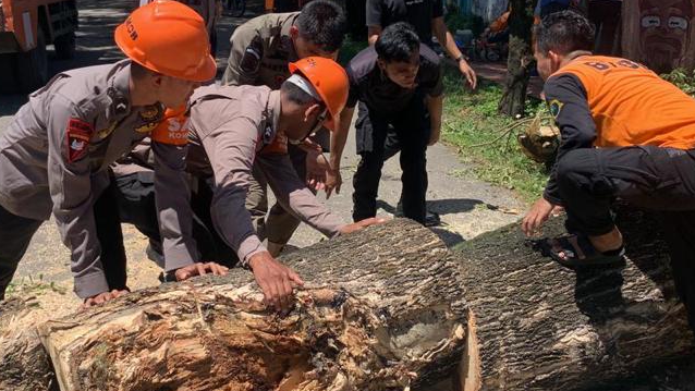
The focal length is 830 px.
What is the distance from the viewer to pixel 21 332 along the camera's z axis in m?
2.40

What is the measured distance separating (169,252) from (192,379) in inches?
28.1

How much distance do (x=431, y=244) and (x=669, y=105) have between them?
95 centimetres

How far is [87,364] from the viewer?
7.52 feet

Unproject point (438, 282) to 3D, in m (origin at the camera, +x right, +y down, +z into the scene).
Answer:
(0.31, 0.30, 2.89)

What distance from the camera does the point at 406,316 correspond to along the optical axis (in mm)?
2814

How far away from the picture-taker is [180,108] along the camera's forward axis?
3.13 meters

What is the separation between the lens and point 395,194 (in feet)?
19.6

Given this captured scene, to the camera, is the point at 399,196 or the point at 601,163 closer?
the point at 601,163

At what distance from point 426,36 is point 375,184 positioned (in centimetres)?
122

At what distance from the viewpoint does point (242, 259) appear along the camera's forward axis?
2.74 m

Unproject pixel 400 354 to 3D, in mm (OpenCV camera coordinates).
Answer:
(175, 531, 2784)

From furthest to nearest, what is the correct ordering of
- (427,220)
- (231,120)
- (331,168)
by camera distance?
(427,220)
(331,168)
(231,120)

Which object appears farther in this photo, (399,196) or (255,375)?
(399,196)

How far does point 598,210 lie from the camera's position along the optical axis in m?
2.84

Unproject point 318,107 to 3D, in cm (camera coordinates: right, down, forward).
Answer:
(-12, -35, 332)

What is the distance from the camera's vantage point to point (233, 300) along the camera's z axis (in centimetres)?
254

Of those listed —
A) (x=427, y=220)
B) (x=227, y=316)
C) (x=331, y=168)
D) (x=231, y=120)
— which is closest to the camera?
(x=227, y=316)

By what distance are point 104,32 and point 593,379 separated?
15.7 m

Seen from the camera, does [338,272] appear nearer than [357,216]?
Yes

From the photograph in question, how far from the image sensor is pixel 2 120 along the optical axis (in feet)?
27.0

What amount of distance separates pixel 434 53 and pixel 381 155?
671mm

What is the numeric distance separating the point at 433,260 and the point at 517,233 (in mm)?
459
